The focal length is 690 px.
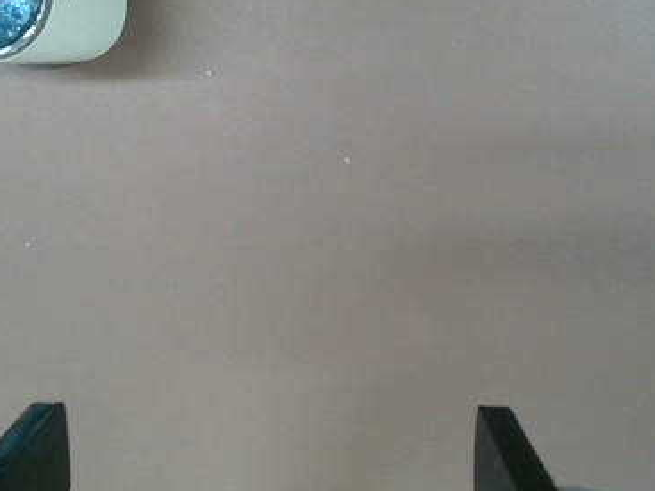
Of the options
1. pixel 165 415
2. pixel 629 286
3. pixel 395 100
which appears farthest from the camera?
pixel 165 415

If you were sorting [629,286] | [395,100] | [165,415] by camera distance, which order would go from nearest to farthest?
[395,100] < [629,286] < [165,415]

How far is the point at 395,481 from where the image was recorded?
0.674 meters

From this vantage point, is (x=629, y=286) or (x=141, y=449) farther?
(x=141, y=449)

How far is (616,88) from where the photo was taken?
57.6cm

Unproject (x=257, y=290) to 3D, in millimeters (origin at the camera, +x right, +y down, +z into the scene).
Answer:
(-63, 39, 628)

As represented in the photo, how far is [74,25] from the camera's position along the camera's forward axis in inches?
17.87

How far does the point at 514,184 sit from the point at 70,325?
1.379 ft

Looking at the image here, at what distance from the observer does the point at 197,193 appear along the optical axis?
23.85 inches

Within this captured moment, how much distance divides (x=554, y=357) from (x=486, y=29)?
0.983 feet

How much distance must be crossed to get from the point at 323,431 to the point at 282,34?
1.192ft

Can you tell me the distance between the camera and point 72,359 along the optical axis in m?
0.649

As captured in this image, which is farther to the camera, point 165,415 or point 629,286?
point 165,415

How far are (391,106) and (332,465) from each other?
1.116 feet

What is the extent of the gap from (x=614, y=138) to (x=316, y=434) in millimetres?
377

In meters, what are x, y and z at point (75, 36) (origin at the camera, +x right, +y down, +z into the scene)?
(-0.176, -0.146, 0.469)

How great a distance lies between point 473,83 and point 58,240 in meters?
0.392

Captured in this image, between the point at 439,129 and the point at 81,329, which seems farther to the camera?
the point at 81,329

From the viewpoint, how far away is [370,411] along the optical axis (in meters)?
0.656

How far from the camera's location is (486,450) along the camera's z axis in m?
0.146

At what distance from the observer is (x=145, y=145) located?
1.954 feet

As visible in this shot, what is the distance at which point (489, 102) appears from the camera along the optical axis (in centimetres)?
58.1

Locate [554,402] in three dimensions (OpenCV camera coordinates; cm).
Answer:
(20.8, 14.3, 65.1)
